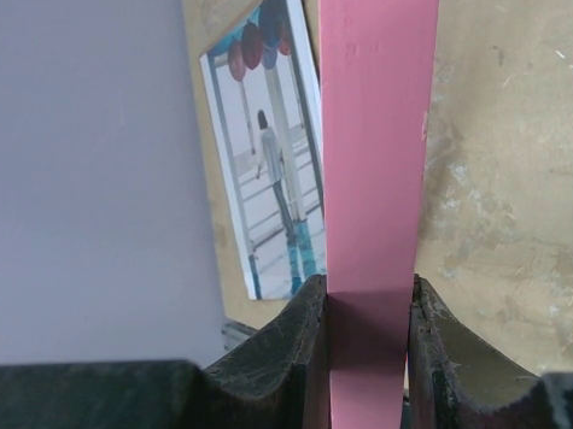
the point at (471, 352) depth estimate: 0.085 m.
the point at (130, 319) observed depth: 0.909 m.
viewer distance to the point at (120, 245): 0.896 m.
camera-to-point at (167, 104) distance: 0.926 m.
the point at (472, 323) range from camera: 0.475 m.
camera range to the point at (202, 174): 0.958 m.
